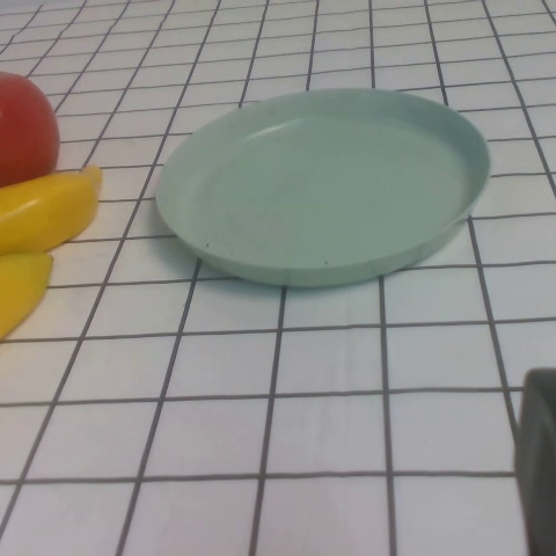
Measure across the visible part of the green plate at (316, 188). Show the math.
Real size ~ 18.7 cm
Edges: (158, 187), (483, 187)
Size in pixels = 483 - 158 = 325 px
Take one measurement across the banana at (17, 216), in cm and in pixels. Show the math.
Real size ~ 3.9 cm
Edges: (9, 185), (27, 251)
Size in pixels = sqrt((27 - 9)**2 + (251 - 185)**2) = 68 px
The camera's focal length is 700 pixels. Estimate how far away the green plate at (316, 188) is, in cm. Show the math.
Distance from the camera = focal length * real size / size in pixels = 700 * 18.7 / 325 = 40.3 cm
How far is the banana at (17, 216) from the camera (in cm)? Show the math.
Distance from the camera = focal length * real size / size in pixels = 700 * 3.9 / 68 = 40.1 cm
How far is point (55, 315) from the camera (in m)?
0.361
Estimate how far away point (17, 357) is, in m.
0.341
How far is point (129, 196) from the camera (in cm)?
44.8
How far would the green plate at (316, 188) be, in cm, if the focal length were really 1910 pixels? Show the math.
Distance from the camera = focal length * real size / size in pixels = 1910 * 18.7 / 325 = 109.9 cm
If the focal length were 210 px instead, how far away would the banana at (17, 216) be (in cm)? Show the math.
Distance from the camera = focal length * real size / size in pixels = 210 * 3.9 / 68 = 12.0 cm
